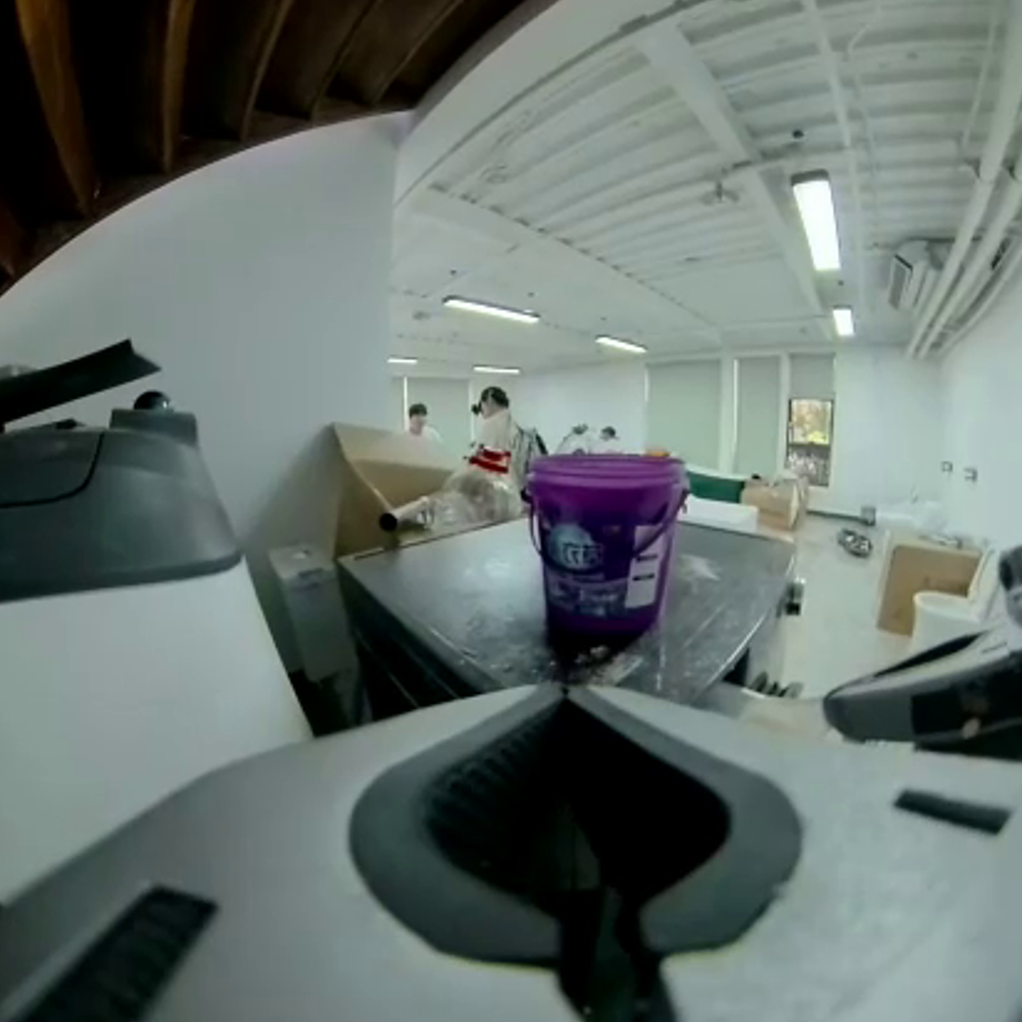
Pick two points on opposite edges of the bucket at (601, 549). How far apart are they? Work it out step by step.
True size ≈ 12.7 cm
Edges: (537, 549), (670, 549)
Size in pixels = 670 - 537 = 133 px
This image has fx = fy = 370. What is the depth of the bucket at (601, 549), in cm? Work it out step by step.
Distance = focal length * true size / size in pixels = 370 * 12.7 / 133 = 35.3 cm
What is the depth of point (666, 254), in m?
2.83
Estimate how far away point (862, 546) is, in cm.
334.3
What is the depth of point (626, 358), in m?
5.62
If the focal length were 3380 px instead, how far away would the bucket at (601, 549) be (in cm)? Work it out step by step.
Distance = focal length * true size / size in pixels = 3380 * 12.7 / 133 = 322.8 cm
